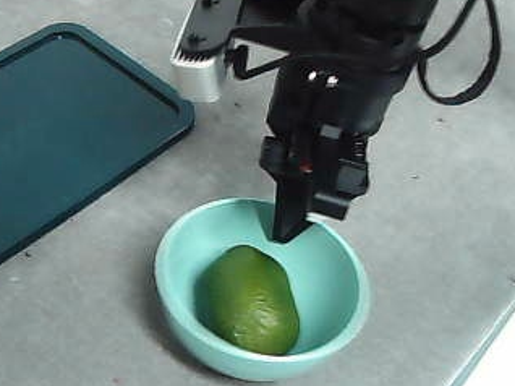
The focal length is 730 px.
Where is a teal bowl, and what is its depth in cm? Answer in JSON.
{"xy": [191, 330], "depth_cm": 40.8}
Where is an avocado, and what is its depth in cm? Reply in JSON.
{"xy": [251, 299], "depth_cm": 42.3}
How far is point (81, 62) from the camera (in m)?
0.602
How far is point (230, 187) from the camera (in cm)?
53.7
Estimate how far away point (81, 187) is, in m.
0.521
